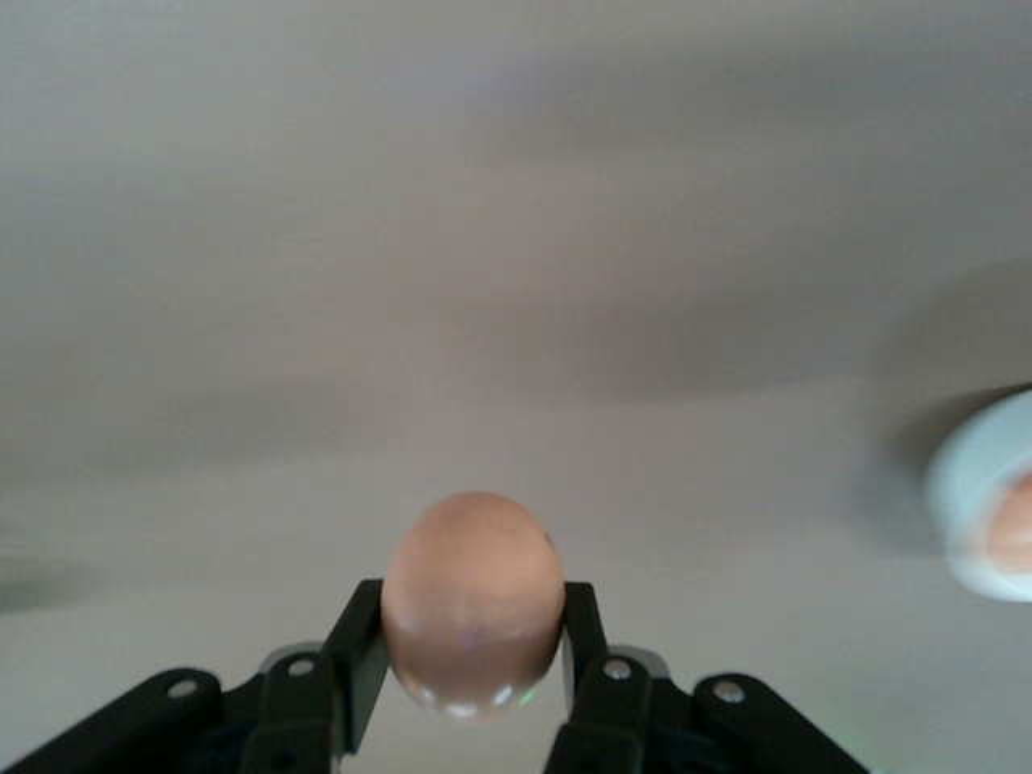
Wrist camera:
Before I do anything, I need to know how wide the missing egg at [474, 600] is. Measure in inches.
1.6in.
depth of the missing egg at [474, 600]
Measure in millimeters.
133mm.
